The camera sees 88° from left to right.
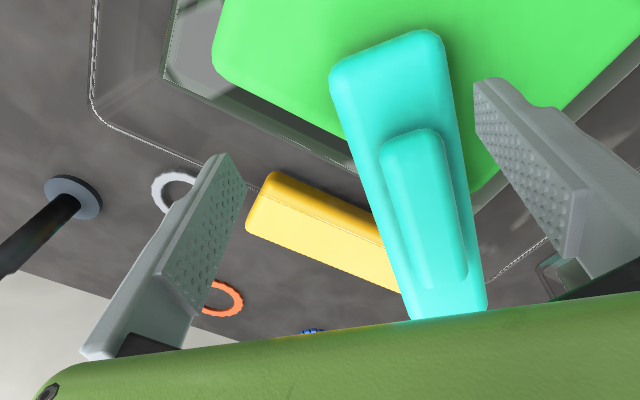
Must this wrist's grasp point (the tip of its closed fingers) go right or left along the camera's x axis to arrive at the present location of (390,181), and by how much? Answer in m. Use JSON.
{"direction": "right", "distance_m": 0.020}

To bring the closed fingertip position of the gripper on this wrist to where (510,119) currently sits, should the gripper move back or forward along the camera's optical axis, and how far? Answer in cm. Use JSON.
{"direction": "back", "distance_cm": 4.5}

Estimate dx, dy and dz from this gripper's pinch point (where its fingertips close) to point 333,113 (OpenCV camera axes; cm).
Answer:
(-0.4, -2.2, 3.6)

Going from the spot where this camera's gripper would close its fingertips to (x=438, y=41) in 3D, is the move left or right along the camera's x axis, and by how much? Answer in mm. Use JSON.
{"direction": "right", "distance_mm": 37}

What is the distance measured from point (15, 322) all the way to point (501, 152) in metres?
2.076

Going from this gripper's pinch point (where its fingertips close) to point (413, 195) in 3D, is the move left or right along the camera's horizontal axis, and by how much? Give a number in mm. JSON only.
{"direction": "right", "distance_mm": 30}

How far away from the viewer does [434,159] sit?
0.138 metres

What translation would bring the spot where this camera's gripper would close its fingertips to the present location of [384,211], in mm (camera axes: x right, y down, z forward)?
(22, 31, 30)

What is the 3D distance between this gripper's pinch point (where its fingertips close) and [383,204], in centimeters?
4.4

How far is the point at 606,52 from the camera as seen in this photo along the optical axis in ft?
0.497

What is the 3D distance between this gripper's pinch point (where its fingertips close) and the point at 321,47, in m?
0.052

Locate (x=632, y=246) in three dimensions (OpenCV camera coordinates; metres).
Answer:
(0.057, 0.009, 0.061)

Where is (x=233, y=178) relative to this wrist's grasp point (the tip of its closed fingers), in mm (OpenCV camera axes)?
(-50, 15, 5)

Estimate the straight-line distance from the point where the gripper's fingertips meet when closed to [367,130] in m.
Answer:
0.014

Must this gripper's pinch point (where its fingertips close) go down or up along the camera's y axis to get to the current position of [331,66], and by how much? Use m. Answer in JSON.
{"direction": "up", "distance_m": 0.041}

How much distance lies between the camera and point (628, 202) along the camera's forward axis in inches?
2.50

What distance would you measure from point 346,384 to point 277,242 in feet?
0.903

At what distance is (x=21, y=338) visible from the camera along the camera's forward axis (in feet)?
4.815

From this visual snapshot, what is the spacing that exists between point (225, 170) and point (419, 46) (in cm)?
9.5

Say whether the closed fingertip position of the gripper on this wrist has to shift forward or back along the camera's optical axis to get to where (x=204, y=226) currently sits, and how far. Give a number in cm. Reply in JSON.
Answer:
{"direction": "back", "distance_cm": 2.4}
